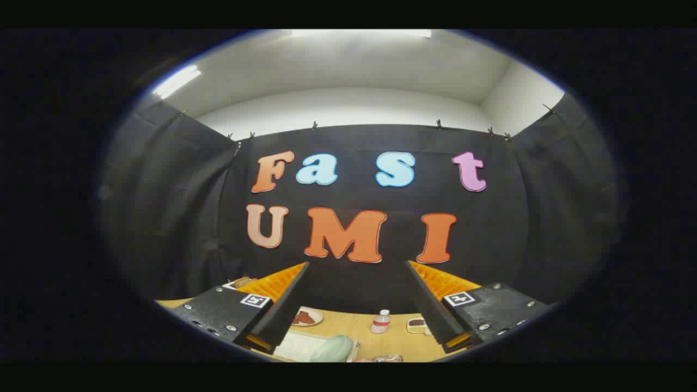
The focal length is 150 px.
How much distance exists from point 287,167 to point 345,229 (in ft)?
1.786

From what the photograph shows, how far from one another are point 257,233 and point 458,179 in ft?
4.123

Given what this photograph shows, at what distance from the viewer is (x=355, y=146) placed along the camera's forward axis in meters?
0.861

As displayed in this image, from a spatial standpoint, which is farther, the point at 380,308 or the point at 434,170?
the point at 434,170

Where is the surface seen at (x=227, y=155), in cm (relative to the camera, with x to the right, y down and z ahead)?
(-93.9, -26.5, 88.9)

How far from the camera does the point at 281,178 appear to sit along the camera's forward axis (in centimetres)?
88.8

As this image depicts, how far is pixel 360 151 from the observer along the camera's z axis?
846 mm

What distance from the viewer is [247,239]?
2.679ft

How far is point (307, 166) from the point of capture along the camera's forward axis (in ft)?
2.851

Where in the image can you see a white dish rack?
(294, 343)

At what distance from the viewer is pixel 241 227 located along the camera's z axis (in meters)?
0.840

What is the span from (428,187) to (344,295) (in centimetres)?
70.5

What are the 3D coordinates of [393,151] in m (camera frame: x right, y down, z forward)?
(0.272, -0.226, 0.811)

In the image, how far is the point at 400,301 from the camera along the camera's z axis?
537 millimetres

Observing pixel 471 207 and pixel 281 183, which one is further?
pixel 281 183

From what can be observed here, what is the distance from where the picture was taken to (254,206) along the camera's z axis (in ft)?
2.841

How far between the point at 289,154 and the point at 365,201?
597mm
